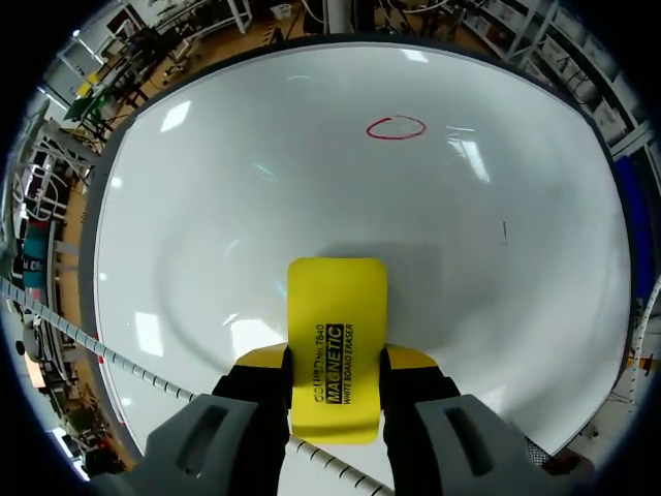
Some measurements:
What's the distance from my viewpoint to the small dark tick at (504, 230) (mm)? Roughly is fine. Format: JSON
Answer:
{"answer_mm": 126}
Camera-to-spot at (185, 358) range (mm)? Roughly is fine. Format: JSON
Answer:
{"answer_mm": 129}
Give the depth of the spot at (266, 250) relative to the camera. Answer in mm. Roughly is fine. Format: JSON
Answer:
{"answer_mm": 136}
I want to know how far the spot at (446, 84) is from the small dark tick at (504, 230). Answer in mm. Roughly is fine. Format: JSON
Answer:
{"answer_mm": 157}
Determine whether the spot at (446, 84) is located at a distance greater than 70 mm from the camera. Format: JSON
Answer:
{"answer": true}
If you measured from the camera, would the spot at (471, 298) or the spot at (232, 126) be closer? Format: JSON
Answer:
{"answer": "spot at (471, 298)"}
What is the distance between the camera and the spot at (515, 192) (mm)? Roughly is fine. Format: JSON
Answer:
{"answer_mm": 129}
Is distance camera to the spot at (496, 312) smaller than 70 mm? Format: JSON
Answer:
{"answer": false}
